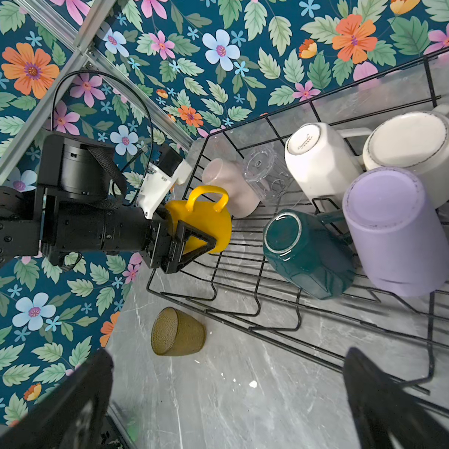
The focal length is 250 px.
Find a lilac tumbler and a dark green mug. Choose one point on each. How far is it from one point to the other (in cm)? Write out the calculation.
Lilac tumbler: pixel (391, 217), depth ≈ 19.9 cm
Dark green mug: pixel (309, 254), depth ≈ 26.6 cm
Offset in the image plane ≈ 5.5 cm
Depth offset = 26.6 - 19.9 = 6.7 cm
Distance = √(offset in the image plane² + depth offset²) = √(5.5² + 6.7²) = 8.7 cm
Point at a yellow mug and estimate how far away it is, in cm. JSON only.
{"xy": [206, 216], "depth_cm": 38.2}
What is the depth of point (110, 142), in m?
0.758
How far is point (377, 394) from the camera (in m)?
0.071
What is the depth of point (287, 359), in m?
0.357
